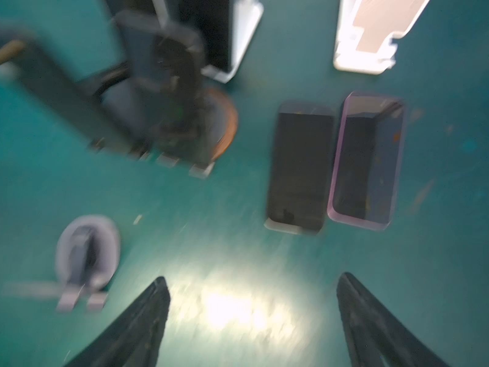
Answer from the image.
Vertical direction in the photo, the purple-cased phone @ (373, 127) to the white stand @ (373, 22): up.
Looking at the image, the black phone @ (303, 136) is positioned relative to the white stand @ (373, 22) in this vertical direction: down.
